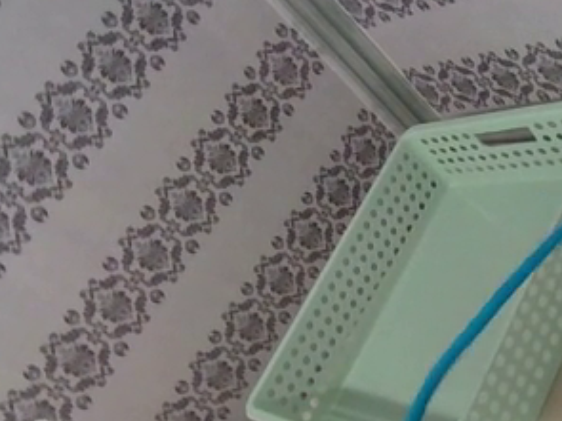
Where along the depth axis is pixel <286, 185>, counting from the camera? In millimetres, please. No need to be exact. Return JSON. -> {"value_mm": 809}
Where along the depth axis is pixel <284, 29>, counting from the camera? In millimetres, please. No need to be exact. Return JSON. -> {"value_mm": 802}
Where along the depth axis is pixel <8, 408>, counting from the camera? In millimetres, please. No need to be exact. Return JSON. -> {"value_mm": 678}
